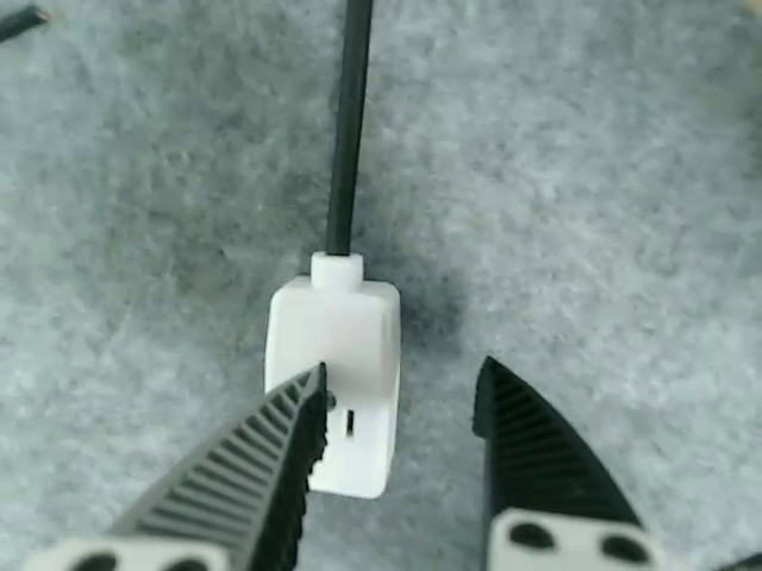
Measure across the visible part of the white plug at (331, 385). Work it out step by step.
Actual span ≈ 5.8 cm
Endpoints: (324, 490), (340, 256)
Span in the image = √((340 - 324)² + (490 - 256)²) = 235 px
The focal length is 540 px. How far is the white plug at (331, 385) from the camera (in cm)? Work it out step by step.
Distance from the camera = focal length × actual span / span in the image = 540 × 5.8 / 235 = 13.3 cm
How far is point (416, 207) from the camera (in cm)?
12.5
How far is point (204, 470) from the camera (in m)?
0.090
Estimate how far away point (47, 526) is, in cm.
15.8
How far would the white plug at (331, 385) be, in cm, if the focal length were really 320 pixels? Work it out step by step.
Distance from the camera = focal length × actual span / span in the image = 320 × 5.8 / 235 = 7.9 cm
